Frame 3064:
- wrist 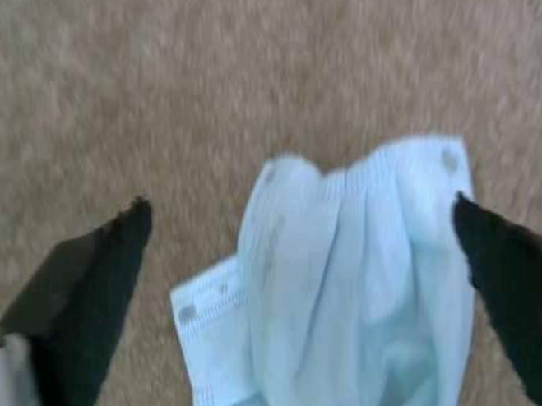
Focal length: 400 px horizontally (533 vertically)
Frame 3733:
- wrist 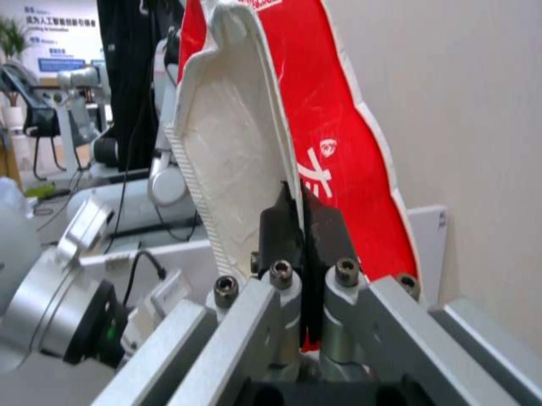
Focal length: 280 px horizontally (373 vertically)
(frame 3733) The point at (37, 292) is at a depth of 25 centimeters.
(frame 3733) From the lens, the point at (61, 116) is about 217 centimeters away.
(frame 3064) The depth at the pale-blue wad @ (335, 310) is 14 centimeters.
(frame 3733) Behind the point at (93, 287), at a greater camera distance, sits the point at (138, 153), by 136 centimeters.
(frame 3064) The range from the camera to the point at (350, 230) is 15 centimeters.
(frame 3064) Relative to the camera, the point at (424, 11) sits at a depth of 19 centimeters.
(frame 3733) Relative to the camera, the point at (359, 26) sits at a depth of 112 centimeters.
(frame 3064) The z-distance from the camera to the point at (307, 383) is 14 centimeters.
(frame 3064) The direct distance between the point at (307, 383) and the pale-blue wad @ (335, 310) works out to 2 centimeters.
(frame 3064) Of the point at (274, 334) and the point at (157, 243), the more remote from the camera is the point at (157, 243).
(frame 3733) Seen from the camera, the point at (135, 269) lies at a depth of 57 centimeters.
